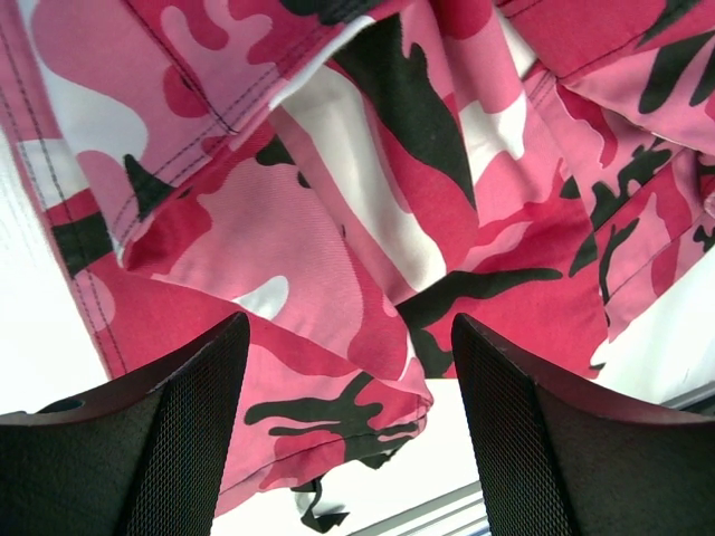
Quick one: the spot at [291, 201] or the spot at [342, 404], which is farther out from the camera? Tell me briefly.
The spot at [342, 404] is further.

Checking: how far is the spot at [111, 131] from my camera right now? Tell me briefly.
It's roughly 15.8 cm from the lens.

Hey, which is nearer the camera, the spot at [610, 50] or the spot at [539, 452]? Tell me briefly.
Pretty sure it's the spot at [539, 452].

i need the depth for the spot at [656, 393]
Tell me briefly.
Estimated at 44.6 cm.

please estimate depth for the spot at [230, 309]
Tell me briefly.
About 22.6 cm from the camera.

Between the spot at [230, 309] and the spot at [291, 201], what's the distance? Tell me briefly.
7.6 cm or so.

